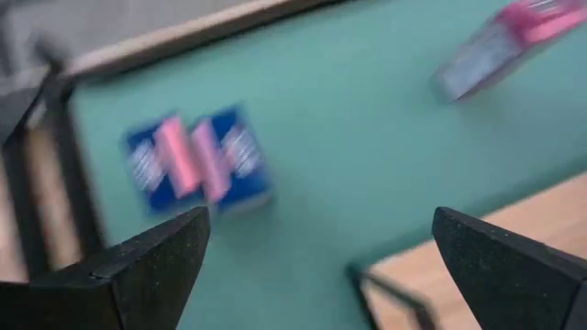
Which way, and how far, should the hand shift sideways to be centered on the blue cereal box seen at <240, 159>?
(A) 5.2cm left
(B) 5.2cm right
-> (A) 5.2cm left
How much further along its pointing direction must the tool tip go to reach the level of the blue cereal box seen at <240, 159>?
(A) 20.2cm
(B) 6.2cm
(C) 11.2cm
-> (C) 11.2cm
